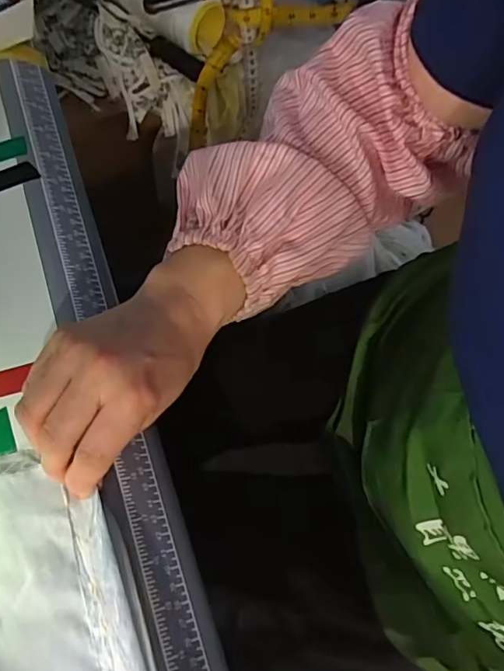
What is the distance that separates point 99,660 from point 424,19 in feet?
1.256

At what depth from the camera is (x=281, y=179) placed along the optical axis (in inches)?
12.70

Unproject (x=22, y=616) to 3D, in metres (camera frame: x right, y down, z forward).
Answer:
(-0.126, 0.155, 0.254)

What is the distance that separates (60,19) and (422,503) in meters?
0.698

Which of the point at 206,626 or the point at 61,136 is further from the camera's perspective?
the point at 61,136

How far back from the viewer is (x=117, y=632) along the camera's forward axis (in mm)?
242

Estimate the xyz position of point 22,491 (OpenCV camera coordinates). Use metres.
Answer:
(-0.136, 0.093, 0.281)

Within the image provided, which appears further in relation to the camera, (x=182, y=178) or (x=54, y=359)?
(x=182, y=178)

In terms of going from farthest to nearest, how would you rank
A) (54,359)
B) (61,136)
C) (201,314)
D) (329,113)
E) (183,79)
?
(183,79), (61,136), (329,113), (201,314), (54,359)

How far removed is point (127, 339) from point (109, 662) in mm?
168

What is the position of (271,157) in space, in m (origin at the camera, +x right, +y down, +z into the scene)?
(0.007, -0.103, 0.325)

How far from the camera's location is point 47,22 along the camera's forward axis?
67.4cm

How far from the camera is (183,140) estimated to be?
658mm

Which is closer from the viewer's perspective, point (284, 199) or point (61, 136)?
point (284, 199)

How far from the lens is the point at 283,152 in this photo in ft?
1.065

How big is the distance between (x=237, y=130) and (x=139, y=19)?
17.8 centimetres

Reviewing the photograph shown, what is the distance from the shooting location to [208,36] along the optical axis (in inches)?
25.23

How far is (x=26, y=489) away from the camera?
0.282 meters

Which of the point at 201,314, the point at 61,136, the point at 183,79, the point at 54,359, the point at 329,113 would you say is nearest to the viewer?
the point at 54,359

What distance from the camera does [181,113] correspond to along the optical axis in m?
0.643

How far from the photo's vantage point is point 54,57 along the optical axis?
0.637 m

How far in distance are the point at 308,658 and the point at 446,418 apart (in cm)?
40.5

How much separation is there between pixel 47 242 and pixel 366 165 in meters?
0.212
